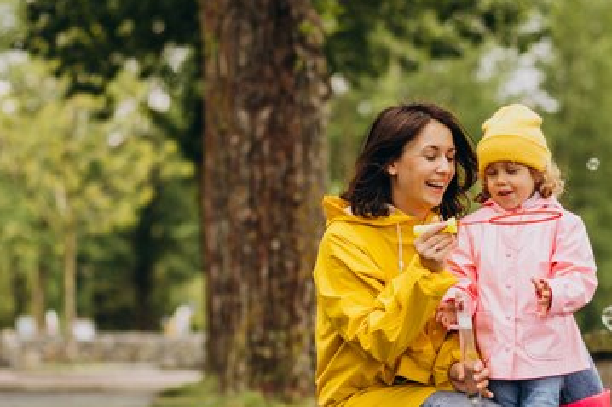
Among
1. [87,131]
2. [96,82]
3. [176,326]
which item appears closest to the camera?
[96,82]

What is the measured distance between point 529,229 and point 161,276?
56.5 meters

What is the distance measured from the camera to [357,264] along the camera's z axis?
256 inches

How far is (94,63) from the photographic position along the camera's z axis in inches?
1023

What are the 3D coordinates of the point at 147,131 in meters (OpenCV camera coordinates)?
(-4.24, -1.91, 48.13)

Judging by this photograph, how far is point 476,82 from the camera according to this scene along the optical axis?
62.3 meters

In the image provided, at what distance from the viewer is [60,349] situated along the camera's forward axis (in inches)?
1866

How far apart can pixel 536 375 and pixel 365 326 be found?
0.66m

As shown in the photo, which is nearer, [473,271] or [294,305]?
[473,271]

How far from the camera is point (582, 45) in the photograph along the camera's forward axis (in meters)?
61.6

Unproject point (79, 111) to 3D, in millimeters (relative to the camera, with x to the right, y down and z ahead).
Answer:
(-5650, -2294, 44963)

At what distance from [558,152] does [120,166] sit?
67.7 ft

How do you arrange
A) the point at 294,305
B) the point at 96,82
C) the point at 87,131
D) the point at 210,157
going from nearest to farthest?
1. the point at 294,305
2. the point at 210,157
3. the point at 96,82
4. the point at 87,131

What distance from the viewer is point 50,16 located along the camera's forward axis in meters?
26.1

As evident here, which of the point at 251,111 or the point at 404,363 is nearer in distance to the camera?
the point at 404,363

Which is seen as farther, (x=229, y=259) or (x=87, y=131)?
(x=87, y=131)

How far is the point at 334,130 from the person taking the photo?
50984 mm

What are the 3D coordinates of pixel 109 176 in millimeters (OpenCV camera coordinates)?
(-5015, -697, 46102)

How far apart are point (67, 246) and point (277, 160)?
3099 centimetres

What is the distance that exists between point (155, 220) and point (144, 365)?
10703 millimetres

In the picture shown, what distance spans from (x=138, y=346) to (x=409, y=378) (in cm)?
4482

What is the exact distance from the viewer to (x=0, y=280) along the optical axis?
1971 inches

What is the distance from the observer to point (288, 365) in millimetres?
15212
